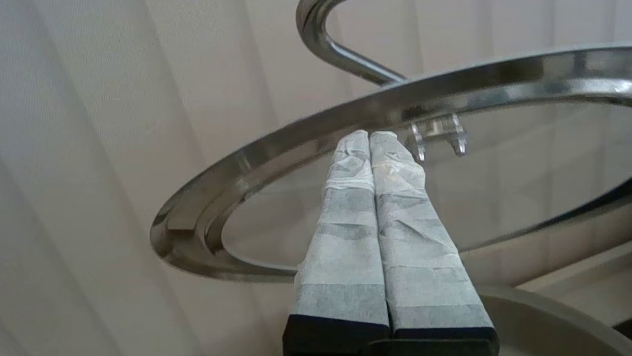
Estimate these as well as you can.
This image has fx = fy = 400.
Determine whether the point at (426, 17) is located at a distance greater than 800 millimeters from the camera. No.
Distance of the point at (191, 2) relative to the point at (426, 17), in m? 0.193 meters.
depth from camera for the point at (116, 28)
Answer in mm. 290 millimeters.
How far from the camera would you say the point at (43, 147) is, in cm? 31.1 centimeters.
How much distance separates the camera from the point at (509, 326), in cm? 33.7 centimeters.
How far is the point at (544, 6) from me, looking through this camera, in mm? 353 millimeters.
